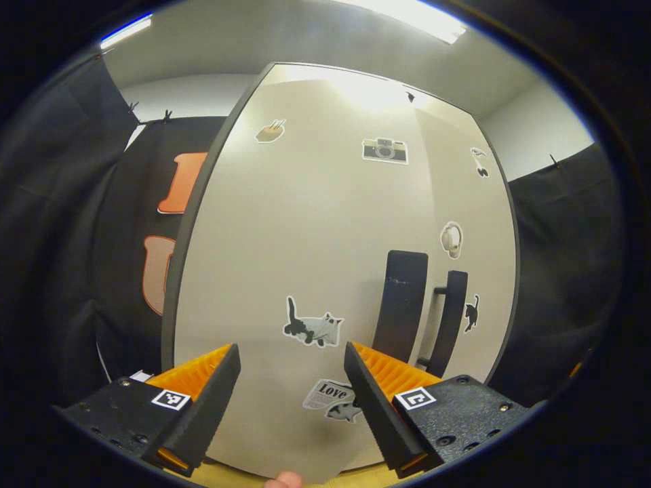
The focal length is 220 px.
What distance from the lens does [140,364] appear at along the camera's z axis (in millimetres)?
463

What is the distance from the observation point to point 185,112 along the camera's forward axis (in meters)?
0.801

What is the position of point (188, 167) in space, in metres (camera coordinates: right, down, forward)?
(-0.540, -0.360, 0.700)

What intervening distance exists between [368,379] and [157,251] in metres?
0.794

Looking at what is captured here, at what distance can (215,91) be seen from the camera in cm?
94.2

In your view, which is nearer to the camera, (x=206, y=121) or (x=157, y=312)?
(x=157, y=312)

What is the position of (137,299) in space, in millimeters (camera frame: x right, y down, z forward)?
(-648, 224, 526)

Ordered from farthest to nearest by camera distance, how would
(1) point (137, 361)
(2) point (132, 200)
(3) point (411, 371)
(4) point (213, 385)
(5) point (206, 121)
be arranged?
1. (5) point (206, 121)
2. (2) point (132, 200)
3. (1) point (137, 361)
4. (3) point (411, 371)
5. (4) point (213, 385)

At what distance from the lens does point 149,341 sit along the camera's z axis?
510 mm

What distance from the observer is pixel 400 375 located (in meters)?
0.097

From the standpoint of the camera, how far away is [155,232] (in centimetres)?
60.7

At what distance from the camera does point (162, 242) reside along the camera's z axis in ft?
2.003

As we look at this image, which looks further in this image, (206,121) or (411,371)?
(206,121)

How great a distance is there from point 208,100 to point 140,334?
143.6cm

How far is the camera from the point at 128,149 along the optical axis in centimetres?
60.9

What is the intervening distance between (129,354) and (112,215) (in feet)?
2.040

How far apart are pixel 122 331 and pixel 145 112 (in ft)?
4.368

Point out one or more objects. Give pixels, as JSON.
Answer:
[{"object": "cat sticker", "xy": [312, 327]}]
